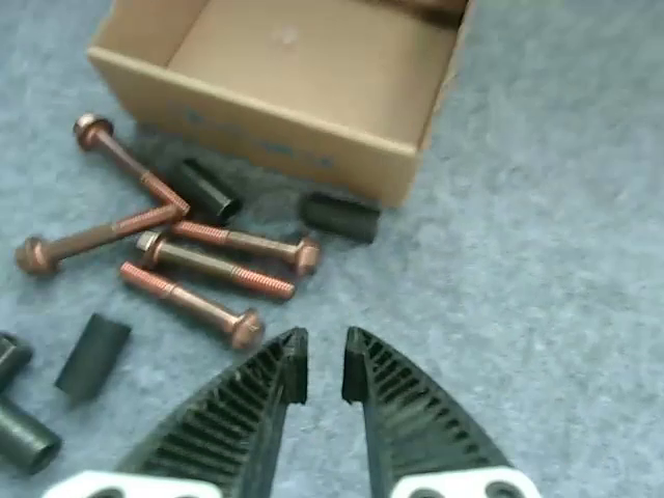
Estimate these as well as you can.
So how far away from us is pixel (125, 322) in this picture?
The scene depth at pixel (125, 322) is 8.6 in.
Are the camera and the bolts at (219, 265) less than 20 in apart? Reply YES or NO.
YES
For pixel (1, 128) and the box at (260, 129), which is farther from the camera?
Depth comparison of pixel (1, 128) and the box at (260, 129): the farther is pixel (1, 128).
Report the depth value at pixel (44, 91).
The distance from the camera to pixel (44, 91) is 10.2 in.
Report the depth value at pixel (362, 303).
In camera coordinates, pixel (362, 303) has a depth of 8.8 in.
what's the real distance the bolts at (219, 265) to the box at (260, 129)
The vector from the bolts at (219, 265) to the box at (260, 129) has a length of 2.6 in.
